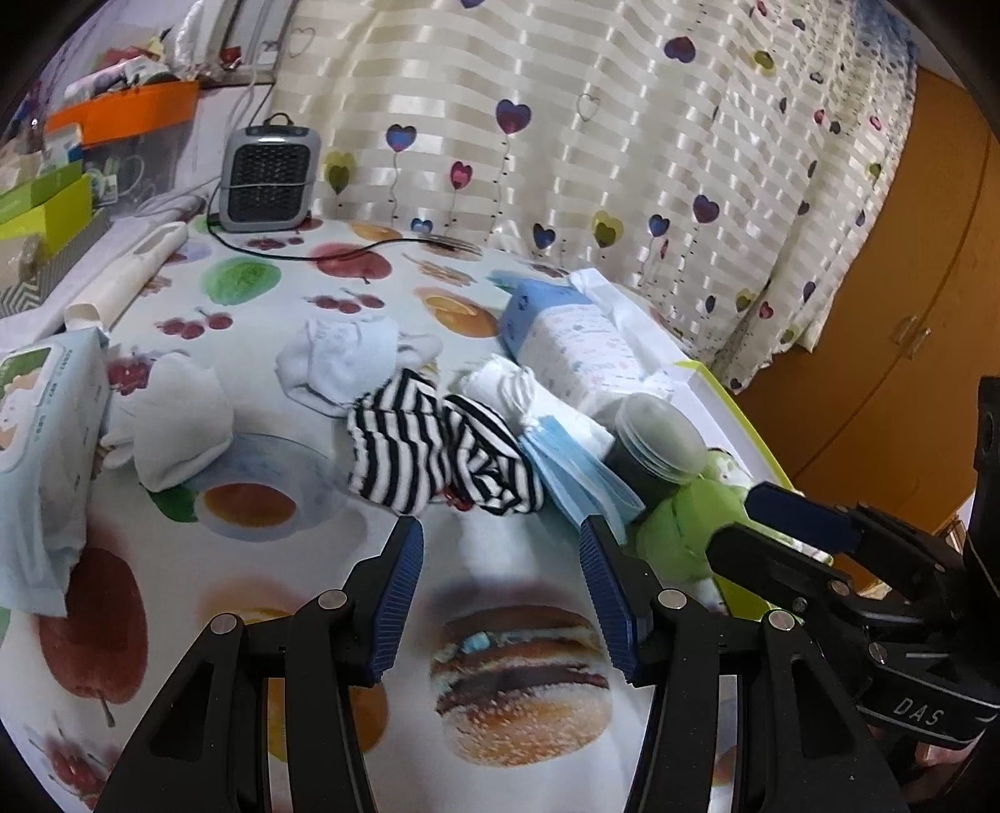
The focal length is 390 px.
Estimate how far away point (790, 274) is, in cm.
72.9
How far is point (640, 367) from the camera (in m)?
0.257
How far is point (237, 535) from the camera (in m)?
0.150
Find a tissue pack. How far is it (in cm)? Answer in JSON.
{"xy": [557, 334], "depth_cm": 26.9}
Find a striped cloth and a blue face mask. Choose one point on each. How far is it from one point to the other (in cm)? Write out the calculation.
Striped cloth: at (418, 444), depth ≈ 18.0 cm
Blue face mask: at (578, 481), depth ≈ 19.8 cm
Difference across the image ≈ 8.2 cm
Depth difference = 19.8 - 18.0 = 1.8 cm
Distance = √(difference across the image² + depth difference²) = √(8.2² + 1.8²) = 8.4 cm
